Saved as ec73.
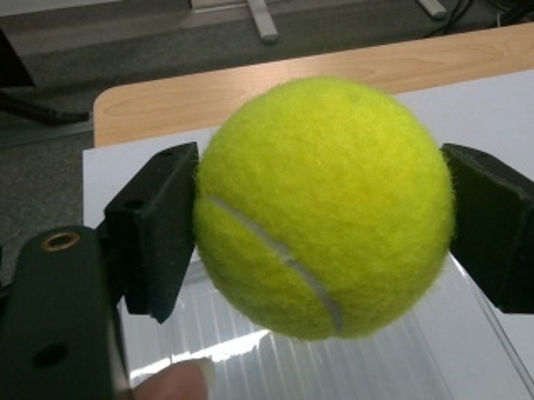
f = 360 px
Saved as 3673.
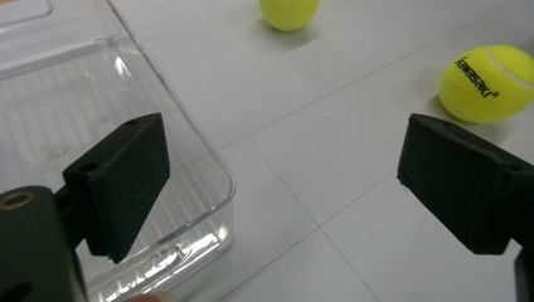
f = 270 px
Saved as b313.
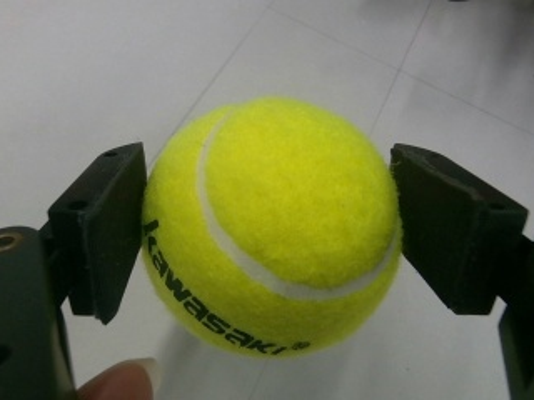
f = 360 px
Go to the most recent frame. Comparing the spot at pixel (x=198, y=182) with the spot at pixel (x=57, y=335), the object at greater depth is the spot at pixel (x=198, y=182).
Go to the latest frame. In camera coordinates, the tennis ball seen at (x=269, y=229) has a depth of 7.7 cm.
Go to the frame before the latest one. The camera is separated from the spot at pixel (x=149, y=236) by 17.4 cm.
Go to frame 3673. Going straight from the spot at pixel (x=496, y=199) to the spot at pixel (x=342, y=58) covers 26.0 cm.
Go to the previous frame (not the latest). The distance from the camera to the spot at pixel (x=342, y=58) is 29.7 cm.
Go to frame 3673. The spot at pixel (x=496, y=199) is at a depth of 6.5 cm.
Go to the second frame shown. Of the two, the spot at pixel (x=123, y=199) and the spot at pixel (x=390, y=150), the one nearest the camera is the spot at pixel (x=123, y=199).
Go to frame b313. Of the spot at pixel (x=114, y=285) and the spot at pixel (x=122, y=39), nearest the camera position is the spot at pixel (x=114, y=285).
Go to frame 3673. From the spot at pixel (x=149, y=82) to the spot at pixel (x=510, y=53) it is 30.4 cm.
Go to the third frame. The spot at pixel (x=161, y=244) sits 8.6 cm from the camera.
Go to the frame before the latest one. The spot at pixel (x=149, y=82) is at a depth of 25.1 cm.
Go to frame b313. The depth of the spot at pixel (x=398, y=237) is 9.4 cm.
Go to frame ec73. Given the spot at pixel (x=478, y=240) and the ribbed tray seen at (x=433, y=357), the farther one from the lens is the ribbed tray seen at (x=433, y=357).
